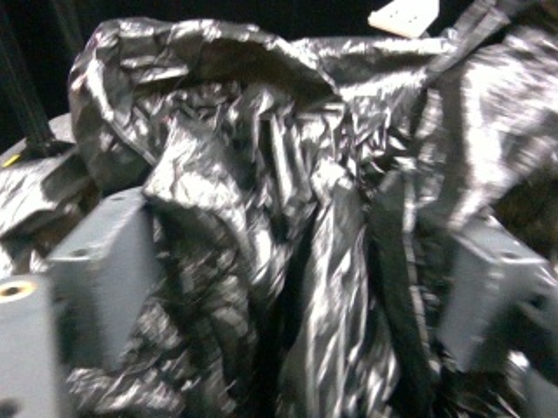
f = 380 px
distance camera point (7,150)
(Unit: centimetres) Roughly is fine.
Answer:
Estimated at 144 centimetres.
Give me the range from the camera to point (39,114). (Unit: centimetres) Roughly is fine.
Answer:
Depth: 145 centimetres.
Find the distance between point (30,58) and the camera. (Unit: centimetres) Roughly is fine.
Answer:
About 134 centimetres from the camera.
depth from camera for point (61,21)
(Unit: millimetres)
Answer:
Roughly 1254 millimetres from the viewpoint.
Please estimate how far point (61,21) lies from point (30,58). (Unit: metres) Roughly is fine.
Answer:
Approximately 0.22 metres.
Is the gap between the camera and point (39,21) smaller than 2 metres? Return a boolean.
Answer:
true
